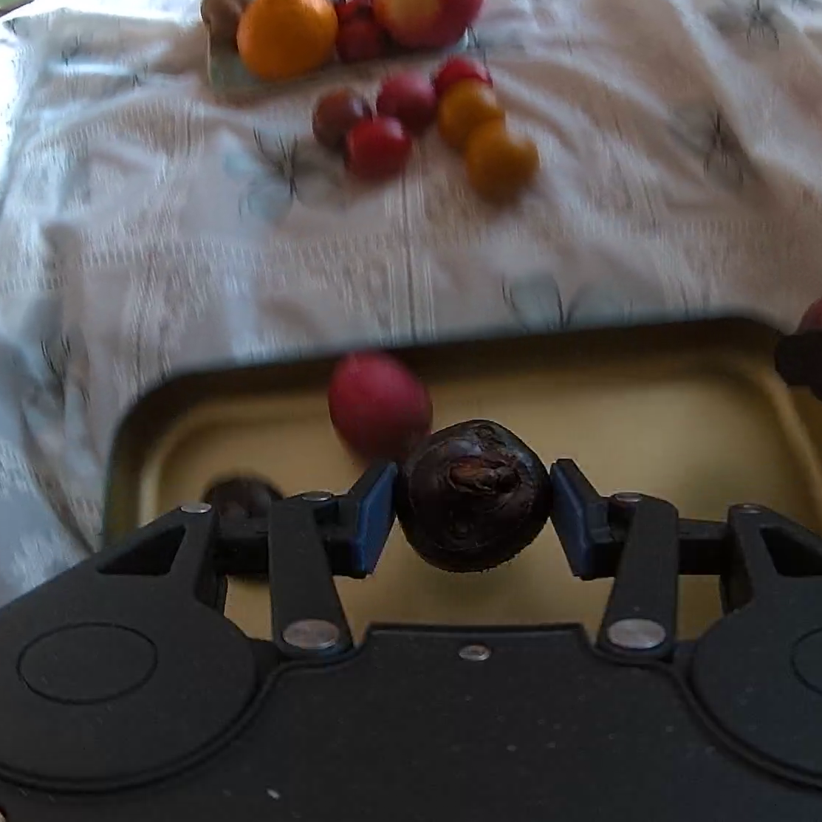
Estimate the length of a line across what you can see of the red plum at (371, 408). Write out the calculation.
Actual span ≈ 3.7 cm
Endpoints: (341, 438), (410, 371)
Apparent span = √((410 - 341)² + (438 - 371)²) = 96 px
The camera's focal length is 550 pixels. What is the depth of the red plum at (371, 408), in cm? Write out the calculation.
Depth = focal length × actual span / apparent span = 550 × 3.7 / 96 = 21.2 cm
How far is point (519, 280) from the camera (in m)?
0.262
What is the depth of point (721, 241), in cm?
28.6
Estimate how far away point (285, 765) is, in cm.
3.9
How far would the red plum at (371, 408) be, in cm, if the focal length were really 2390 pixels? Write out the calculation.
Depth = focal length × actual span / apparent span = 2390 × 3.7 / 96 = 92.1 cm
